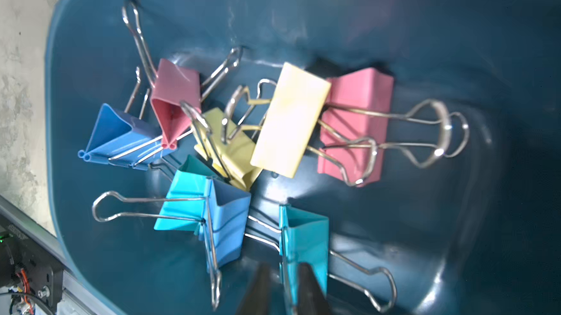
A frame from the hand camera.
[request] which direction does the pink clip at (177,82) need to be dragged to reach the pale yellow clip at (300,92), right or left?
[reply] Right.
[request] So if the arm pushes the gripper 0.2 m forward, do the fingertips end up past the pink clip at (177,82) or not? Answer yes or no.
[reply] Yes.
[request] Should the gripper be moved down or up in the picture so that it moves toward the pale yellow clip at (300,92)?
[reply] Up.
[request] Quick check: if the gripper pushes 0.09 m straight ahead, do the fingertips go beyond the pale yellow clip at (300,92)? Answer yes or no.
[reply] Yes.
